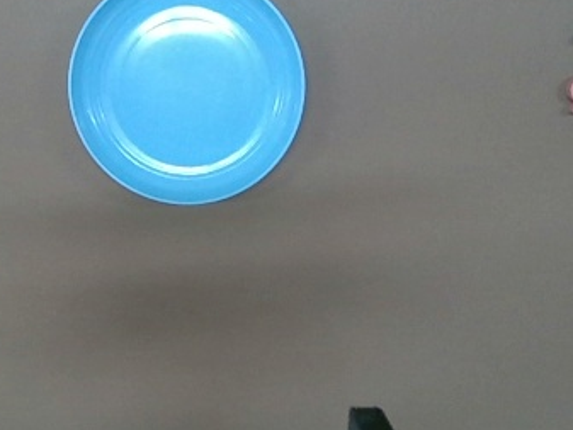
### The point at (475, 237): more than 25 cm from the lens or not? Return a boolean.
True

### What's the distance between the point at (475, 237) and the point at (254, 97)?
23.6 cm

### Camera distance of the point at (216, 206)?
58.9 cm

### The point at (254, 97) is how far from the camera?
56.2 cm

